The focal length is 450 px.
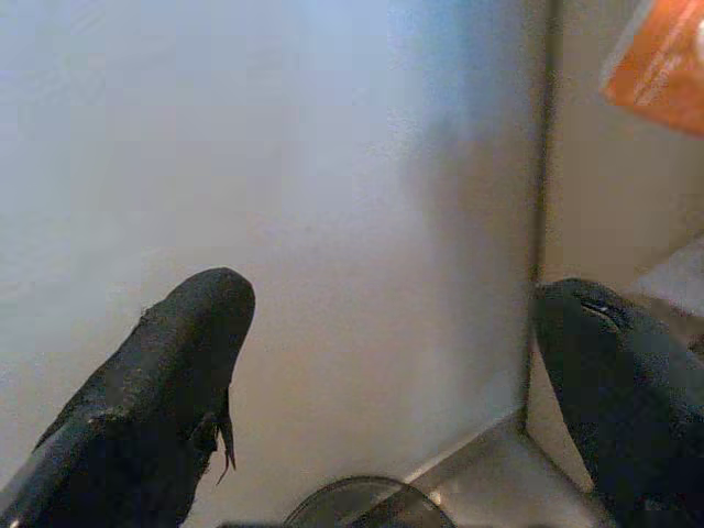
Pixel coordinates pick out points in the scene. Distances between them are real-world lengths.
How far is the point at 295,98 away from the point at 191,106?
2.43 inches

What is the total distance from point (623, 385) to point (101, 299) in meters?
0.296

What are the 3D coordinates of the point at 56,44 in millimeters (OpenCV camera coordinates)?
(-136, -103, 209)

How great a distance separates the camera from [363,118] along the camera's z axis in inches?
12.18

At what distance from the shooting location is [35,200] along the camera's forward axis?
0.240 m

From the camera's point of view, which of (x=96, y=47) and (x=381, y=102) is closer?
(x=96, y=47)

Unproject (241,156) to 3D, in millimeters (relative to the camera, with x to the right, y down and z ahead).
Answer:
(-69, -69, 281)

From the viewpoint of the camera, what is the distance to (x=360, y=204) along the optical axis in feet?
1.152

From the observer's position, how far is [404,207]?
0.375 meters

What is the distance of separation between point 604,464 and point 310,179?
0.268m

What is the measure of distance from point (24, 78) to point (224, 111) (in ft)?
0.304

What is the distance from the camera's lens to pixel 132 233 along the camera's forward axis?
27.4cm

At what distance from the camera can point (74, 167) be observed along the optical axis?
0.787ft

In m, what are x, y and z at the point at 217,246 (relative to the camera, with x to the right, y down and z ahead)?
(-0.092, -0.014, 0.308)

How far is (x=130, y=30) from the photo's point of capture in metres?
0.218

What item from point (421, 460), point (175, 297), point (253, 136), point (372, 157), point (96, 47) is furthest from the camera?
point (421, 460)

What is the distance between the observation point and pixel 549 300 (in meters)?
0.095

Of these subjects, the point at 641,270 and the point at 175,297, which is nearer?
the point at 175,297

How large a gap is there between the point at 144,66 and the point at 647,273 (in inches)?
13.55

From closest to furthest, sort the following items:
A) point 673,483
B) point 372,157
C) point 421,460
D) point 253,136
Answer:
point 673,483
point 253,136
point 372,157
point 421,460

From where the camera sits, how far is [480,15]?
30.8 centimetres

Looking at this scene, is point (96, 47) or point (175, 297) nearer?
point (175, 297)

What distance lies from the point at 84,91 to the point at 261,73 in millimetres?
91
